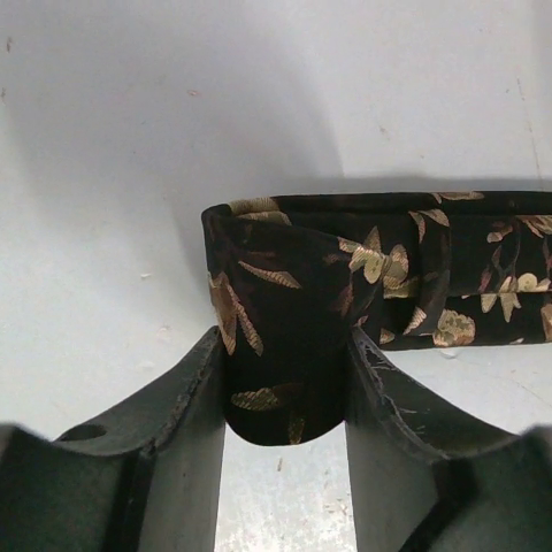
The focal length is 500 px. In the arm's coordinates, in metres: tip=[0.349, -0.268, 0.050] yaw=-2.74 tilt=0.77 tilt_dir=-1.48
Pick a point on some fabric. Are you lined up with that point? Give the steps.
Fabric: pixel (459, 269)
Going straight down, the gripper lands at: (287, 335)
Offset right in the picture ≈ 0.078 m
Offset up in the picture ≈ 0.012 m
Picture right, in the arm's axes = (cos(yaw), sin(yaw)) = (cos(-2.74), sin(-2.74)) = (-0.920, -0.391)
Picture up, in the arm's axes = (-sin(yaw), cos(yaw)) = (0.391, -0.920)
Move = offset right * picture right + offset up * picture up = 0.078 * (-0.920, -0.391) + 0.012 * (0.391, -0.920) = (-0.067, -0.042) m
Goal = tip + move = (0.349, -0.268) + (-0.067, -0.042) = (0.282, -0.310) m
Length of the move = sqrt((-0.067)^2 + (-0.042)^2) = 0.079 m
Lined up (within 0.02 m)? 0.079 >= 0.02, so no
